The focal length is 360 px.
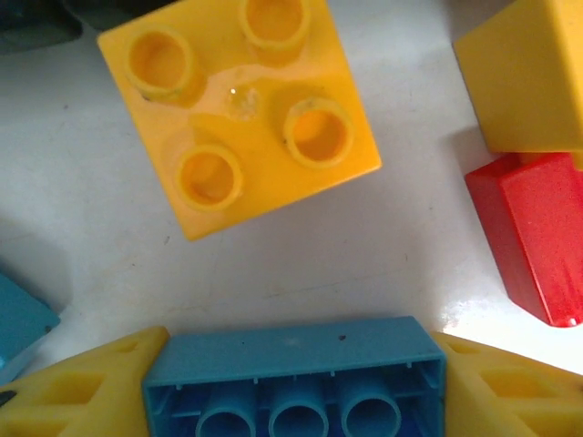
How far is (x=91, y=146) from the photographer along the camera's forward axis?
0.088 metres

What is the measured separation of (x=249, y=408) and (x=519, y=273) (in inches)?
2.78

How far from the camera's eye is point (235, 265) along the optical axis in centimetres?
9.4

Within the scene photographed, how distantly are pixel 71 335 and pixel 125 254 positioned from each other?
0.028 metres

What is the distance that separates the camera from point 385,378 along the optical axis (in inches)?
3.26

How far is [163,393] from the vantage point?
7.9cm

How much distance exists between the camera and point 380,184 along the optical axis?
3.57 inches

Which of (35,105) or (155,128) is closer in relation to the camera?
(155,128)

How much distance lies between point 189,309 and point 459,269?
7.3 centimetres

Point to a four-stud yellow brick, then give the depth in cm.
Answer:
[241, 113], 5.0 cm

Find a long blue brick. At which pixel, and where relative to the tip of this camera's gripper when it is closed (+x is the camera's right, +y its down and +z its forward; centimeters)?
(296, 373), offset (-0.1, -0.2, -1.9)

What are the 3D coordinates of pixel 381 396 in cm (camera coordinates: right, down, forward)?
(1.9, 3.8, 7.6)

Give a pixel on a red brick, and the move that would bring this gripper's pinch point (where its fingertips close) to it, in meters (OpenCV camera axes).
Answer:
(533,240), offset (0.052, -0.030, -0.014)

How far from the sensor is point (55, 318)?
0.090 m

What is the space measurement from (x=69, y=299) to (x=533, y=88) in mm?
117

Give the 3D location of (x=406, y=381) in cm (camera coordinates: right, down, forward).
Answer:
(2.6, 3.8, 8.2)

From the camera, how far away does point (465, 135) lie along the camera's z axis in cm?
8.9

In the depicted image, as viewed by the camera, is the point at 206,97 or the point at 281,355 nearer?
the point at 206,97

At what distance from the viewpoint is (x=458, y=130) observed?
0.089m
